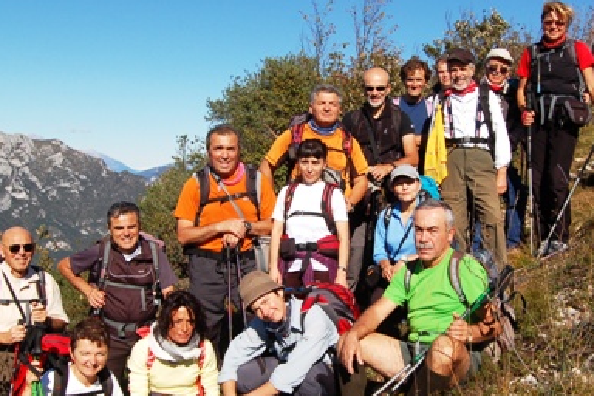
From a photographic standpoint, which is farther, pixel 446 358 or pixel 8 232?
pixel 8 232

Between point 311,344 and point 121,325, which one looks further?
point 121,325

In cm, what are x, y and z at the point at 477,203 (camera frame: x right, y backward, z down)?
(179, -705, 5)

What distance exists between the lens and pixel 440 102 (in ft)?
24.1

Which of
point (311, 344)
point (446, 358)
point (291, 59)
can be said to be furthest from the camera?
point (291, 59)

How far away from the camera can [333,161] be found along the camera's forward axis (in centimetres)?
681

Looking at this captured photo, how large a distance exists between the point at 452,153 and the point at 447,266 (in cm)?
245

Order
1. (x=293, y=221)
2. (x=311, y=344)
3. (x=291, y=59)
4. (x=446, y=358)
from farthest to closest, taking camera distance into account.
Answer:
(x=291, y=59) → (x=293, y=221) → (x=311, y=344) → (x=446, y=358)

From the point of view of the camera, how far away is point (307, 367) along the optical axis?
5245 millimetres

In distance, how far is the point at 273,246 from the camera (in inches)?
247

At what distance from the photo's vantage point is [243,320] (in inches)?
271

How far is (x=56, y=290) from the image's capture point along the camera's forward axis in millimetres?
6493

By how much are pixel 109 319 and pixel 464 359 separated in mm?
3276

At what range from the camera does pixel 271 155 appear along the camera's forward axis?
701cm

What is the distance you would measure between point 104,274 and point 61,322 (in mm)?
560

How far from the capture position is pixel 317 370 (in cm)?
533

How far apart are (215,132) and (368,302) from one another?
2.10 m

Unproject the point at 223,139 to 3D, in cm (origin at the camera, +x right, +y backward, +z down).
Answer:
(-67, -658, -53)

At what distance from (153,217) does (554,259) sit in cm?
2191

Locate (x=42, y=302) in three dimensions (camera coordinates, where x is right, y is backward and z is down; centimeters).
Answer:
(-218, -626, 90)

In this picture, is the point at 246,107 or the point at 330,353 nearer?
the point at 330,353

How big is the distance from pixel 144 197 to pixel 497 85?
919 inches

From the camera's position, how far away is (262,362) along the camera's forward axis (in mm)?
5551
